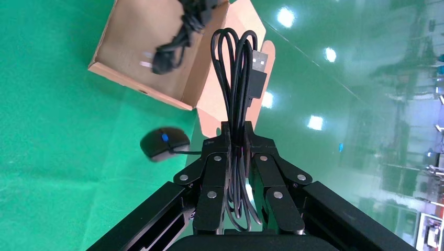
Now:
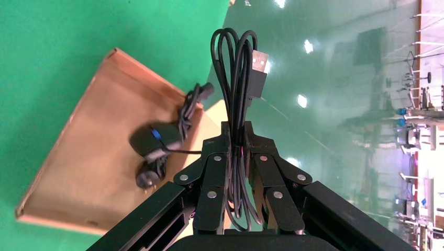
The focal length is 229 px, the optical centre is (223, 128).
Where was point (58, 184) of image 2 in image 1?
[115, 58]
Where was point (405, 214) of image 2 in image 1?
[437, 166]
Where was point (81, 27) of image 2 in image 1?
out of view
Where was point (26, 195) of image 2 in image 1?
[95, 59]
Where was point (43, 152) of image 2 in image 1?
[102, 29]
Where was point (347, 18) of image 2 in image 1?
out of view
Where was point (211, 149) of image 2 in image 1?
on the gripper
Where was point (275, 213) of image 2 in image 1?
on the gripper
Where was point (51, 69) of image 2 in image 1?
out of view
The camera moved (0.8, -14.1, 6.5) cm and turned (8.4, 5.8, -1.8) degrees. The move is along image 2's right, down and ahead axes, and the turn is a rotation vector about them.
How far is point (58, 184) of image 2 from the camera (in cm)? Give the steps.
In image 1: (115, 58)
Lens distortion: small
Corrected for the turn = (115, 58) rotated by (-8.4, -5.8, 1.8) degrees = (91, 87)
Disparity in y = 87 - 184 = -97 px
Pixels from centre = 87 - 128 = -41 px
Depth = (focal length * move down - pixels from centre * move ahead) / disparity = (229 * (-14.1) - (-41) * 6.5) / (-97) = (-3228.9 - (-266.5)) / (-97) = -2962.4 / (-97) = 30.5 cm
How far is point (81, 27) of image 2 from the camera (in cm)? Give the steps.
In image 1: out of view, so can't triangulate
Estimated depth ~ 32.3 cm
